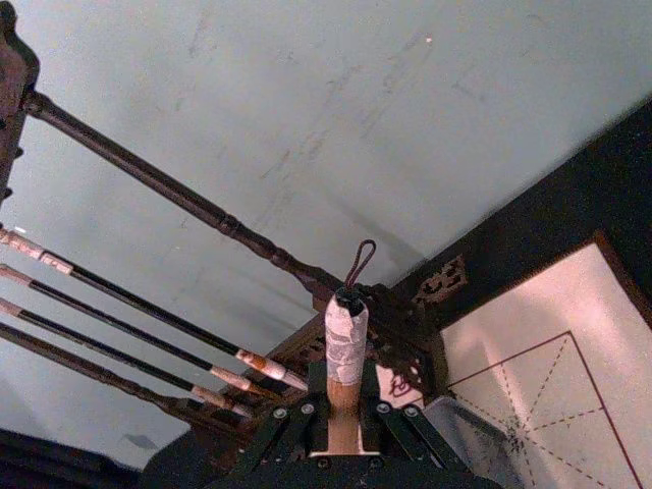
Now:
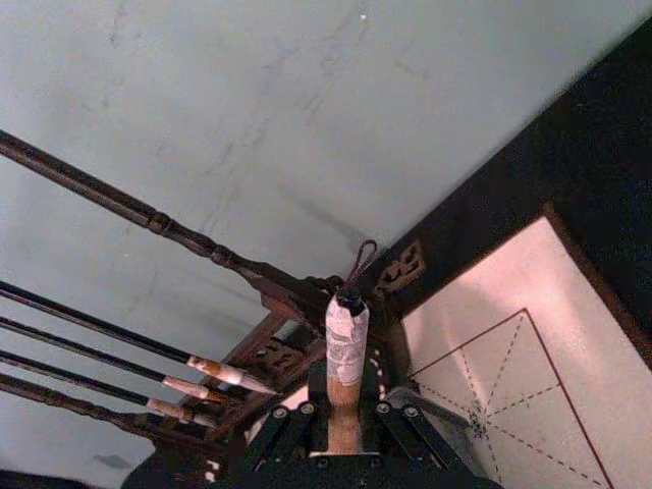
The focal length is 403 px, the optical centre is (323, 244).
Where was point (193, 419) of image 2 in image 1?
[232, 408]
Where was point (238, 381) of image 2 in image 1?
[281, 376]
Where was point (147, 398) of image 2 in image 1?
[192, 385]
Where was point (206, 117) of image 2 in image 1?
[268, 125]
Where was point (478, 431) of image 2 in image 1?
[515, 445]
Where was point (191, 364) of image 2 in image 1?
[238, 356]
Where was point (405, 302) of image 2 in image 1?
[446, 314]
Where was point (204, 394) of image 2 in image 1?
[246, 386]
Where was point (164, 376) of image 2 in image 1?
[211, 365]
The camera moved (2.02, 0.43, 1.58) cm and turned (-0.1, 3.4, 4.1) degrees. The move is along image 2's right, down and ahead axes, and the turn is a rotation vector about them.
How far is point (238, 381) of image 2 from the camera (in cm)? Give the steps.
In image 1: (281, 376)
Lens distortion: small
Without the rotation = (281, 376) rotated by (0.1, -3.4, -4.1) degrees = (266, 380)
Disparity in x = 266 - 238 = 28 px
Pixels from centre = 266 - 323 = -57 px
Depth = (focal length × move right - pixels from centre × move ahead) / disparity = (403 × 2.02 - (-57) × 1.58) / 28 = (814.06 - (-90.06)) / 28 = 904.12 / 28 = 32.3 cm
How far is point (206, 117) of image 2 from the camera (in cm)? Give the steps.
In image 1: (268, 125)
Lens distortion: small
Without the rotation = (268, 125) rotated by (0.1, -3.4, -4.1) degrees = (235, 128)
Disparity in x = 235 - 206 = 29 px
Pixels from centre = 235 - 323 = -88 px
Depth = (focal length × move right - pixels from centre × move ahead) / disparity = (403 × 2.02 - (-88) × 1.58) / 29 = (814.06 - (-139.04)) / 29 = 953.1 / 29 = 32.9 cm
